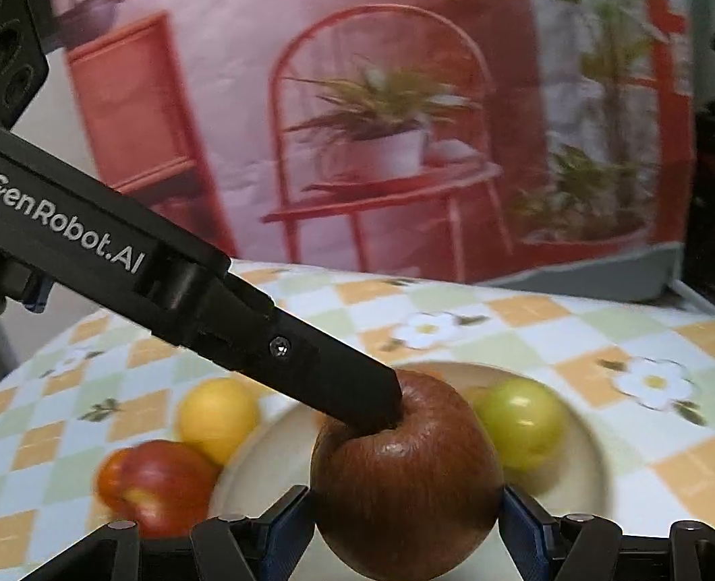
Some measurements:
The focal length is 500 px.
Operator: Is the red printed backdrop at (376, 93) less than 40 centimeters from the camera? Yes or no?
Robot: no
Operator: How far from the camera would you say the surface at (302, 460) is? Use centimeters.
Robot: 28.2
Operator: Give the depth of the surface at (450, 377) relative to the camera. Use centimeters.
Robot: 29.2
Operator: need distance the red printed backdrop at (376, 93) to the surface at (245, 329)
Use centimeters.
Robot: 84.6
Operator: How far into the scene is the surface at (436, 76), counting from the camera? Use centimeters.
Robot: 86.6
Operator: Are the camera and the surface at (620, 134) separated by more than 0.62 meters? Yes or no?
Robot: yes
